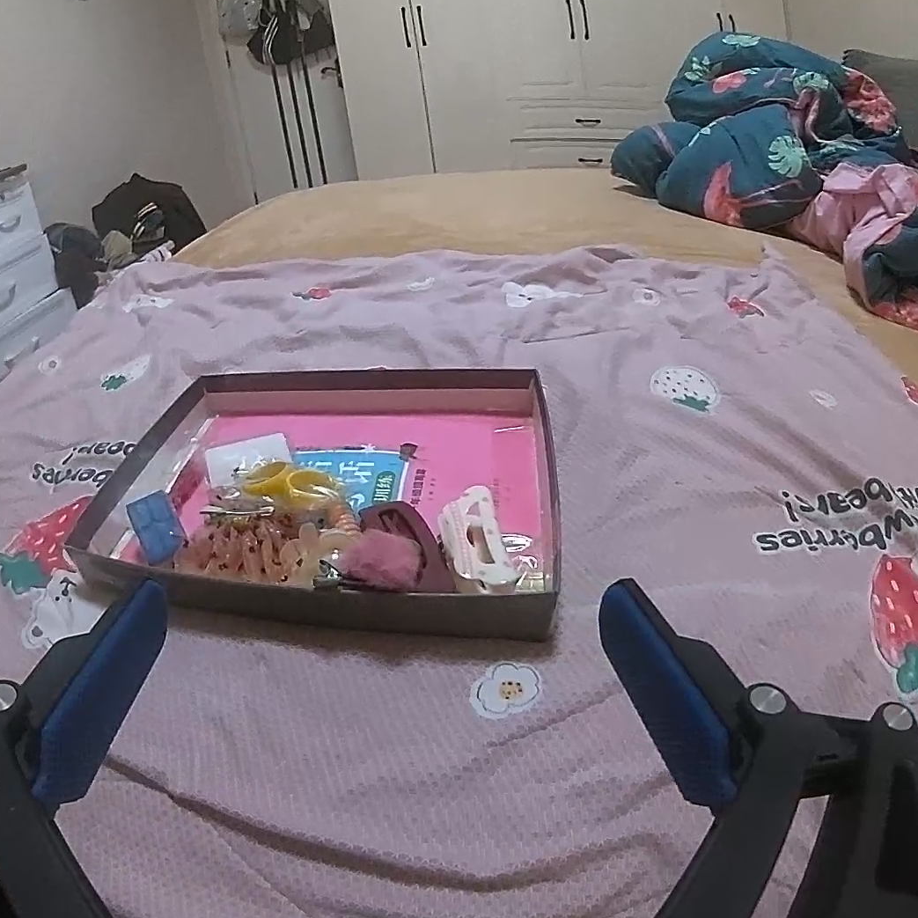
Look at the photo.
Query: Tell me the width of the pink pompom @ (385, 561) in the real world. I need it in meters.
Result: approximately 0.038 m
